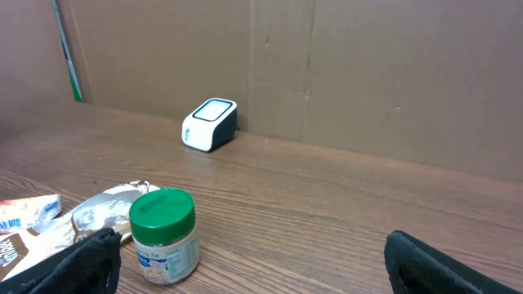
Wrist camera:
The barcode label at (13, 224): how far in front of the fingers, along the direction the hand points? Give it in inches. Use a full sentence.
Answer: In the pointing direction, the distance still to close between the jaws and the barcode label at (13, 224) is 7.5 in.
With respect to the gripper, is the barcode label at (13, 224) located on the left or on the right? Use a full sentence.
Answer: To line up with the barcode label at (13, 224), the gripper must shift left.
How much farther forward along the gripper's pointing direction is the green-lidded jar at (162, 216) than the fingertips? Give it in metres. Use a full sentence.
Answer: Projected onto the approach axis, the distance from the fingertips to the green-lidded jar at (162, 216) comes to 0.139 m.
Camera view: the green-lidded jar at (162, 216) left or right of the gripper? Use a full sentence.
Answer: In this image, the green-lidded jar at (162, 216) sits on the gripper's left.
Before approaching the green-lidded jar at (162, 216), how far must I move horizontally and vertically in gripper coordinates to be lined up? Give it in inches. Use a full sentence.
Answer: The in-plane displacement from the gripper axis to the green-lidded jar at (162, 216) amounts to 3.9 in left and 4.1 in down.
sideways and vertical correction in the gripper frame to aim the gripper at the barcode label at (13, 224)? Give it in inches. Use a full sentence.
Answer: To line the gripper up with the barcode label at (13, 224) in its own frame, it should move 12.4 in left and 6.3 in down.
